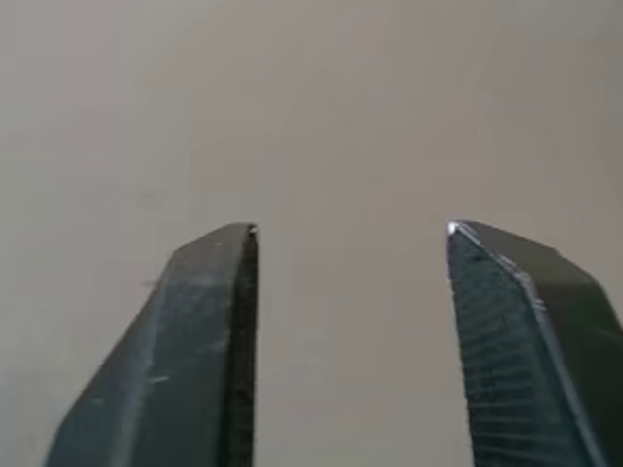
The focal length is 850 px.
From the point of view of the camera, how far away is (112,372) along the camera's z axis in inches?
2.78

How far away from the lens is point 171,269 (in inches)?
3.34

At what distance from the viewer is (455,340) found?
11.6cm

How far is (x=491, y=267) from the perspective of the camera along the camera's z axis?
0.083 meters

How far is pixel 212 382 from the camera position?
68mm

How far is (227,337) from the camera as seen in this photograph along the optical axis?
7.2 centimetres
